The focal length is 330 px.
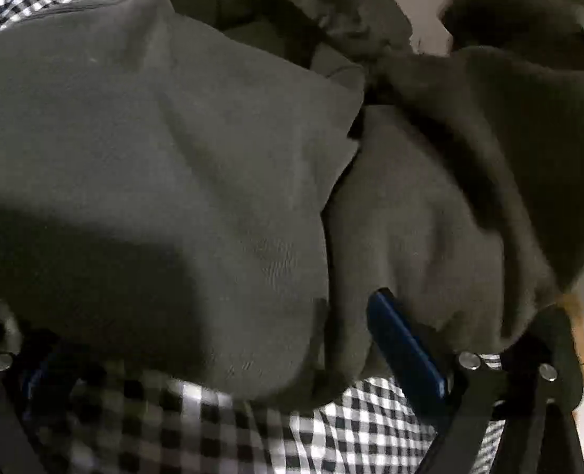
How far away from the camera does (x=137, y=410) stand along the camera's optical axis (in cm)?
8.9

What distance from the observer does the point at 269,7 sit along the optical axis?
0.236 metres

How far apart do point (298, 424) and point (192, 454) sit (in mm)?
56

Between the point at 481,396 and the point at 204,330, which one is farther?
the point at 204,330

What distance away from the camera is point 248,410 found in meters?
0.119

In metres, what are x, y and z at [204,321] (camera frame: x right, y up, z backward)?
(-0.027, -0.028, -0.100)

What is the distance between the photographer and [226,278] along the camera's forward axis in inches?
4.22

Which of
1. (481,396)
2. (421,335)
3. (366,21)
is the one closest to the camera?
(481,396)

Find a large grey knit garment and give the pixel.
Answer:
[137, 151]

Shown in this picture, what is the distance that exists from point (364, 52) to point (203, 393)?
0.370 m

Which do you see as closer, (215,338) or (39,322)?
(39,322)

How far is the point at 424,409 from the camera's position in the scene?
75mm

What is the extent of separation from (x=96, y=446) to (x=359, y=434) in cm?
13.8

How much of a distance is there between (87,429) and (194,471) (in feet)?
0.133

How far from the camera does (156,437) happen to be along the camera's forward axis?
0.089 m

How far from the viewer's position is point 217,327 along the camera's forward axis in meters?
0.102

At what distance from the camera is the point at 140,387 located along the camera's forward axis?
0.093 meters

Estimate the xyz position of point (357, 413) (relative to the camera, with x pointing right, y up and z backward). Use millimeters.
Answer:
(41, -102, -166)
